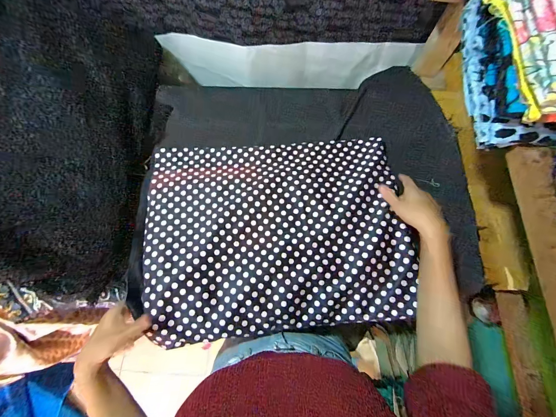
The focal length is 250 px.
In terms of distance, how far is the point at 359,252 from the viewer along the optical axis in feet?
1.486

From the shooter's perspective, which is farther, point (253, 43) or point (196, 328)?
point (253, 43)

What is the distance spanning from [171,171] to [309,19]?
49.6 cm

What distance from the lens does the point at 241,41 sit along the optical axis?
65.6 centimetres

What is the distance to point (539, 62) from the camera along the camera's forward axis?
25.6cm

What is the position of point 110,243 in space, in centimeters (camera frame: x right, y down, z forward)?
(-31.0, 6.4, 46.5)

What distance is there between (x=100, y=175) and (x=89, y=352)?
29.5 centimetres

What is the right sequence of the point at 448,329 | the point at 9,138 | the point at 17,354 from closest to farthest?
the point at 448,329, the point at 9,138, the point at 17,354

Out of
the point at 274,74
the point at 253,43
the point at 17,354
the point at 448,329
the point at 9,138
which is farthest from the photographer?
the point at 274,74

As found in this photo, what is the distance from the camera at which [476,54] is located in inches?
12.64

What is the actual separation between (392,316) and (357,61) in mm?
675

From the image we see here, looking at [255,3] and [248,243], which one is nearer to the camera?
[248,243]

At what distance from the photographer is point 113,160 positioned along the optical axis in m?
0.488

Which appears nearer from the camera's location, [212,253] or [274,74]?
[212,253]

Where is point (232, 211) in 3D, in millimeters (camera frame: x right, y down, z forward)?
(-89, 5, 486)

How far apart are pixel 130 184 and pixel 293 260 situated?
35.8cm

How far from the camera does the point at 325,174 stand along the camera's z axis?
516 millimetres

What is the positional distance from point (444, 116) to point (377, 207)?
11.31 inches

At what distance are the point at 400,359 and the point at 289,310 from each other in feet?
1.212

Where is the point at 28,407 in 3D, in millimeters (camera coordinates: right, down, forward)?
(-1032, 824, 1038)

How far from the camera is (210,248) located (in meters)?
0.458

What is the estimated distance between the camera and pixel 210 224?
0.480 m

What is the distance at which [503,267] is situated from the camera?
1.549 feet
